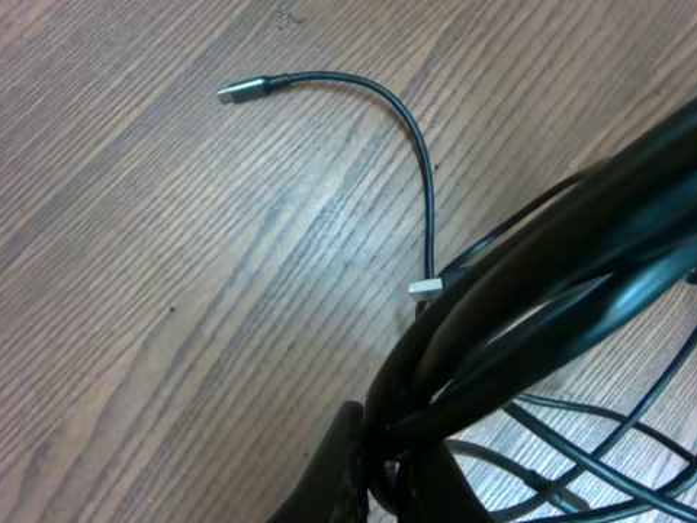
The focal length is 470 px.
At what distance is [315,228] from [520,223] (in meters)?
0.128

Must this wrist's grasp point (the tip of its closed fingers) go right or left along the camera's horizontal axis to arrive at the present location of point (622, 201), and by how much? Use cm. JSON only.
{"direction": "right", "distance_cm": 2.5}

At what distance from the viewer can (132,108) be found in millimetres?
291

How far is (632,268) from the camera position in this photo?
2.30 inches

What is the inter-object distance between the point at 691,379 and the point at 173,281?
0.328 meters

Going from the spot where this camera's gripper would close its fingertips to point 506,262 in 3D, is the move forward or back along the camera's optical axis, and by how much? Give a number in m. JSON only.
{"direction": "back", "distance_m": 0.027}

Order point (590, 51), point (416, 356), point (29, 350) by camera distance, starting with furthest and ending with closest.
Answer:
point (590, 51) > point (29, 350) > point (416, 356)

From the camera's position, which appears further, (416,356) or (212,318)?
(212,318)

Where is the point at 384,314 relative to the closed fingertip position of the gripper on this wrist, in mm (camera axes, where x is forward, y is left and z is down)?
(188, -14, -2)

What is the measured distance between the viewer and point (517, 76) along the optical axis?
30.0 cm

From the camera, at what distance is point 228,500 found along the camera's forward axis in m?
0.270

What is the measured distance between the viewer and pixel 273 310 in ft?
0.922

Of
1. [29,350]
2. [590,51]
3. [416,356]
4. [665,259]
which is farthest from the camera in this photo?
[590,51]

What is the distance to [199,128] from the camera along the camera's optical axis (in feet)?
0.956

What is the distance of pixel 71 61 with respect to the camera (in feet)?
0.962

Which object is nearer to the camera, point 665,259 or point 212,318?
point 665,259

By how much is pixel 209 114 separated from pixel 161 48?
5.0cm

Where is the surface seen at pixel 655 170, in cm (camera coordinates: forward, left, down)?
(5.2, -3.6, -1.1)

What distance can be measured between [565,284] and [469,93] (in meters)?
0.265

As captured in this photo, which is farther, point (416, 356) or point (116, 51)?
point (116, 51)

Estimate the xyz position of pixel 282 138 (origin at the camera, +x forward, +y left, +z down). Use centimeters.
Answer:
(29.2, 3.9, -7.5)

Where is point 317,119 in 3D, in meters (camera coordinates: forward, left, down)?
(0.294, 0.018, -0.087)

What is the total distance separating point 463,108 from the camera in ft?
0.975

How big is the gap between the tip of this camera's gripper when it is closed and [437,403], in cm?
2.1

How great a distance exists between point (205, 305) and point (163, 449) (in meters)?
0.082

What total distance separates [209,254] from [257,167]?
0.059 m

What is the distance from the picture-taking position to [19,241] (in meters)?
0.282
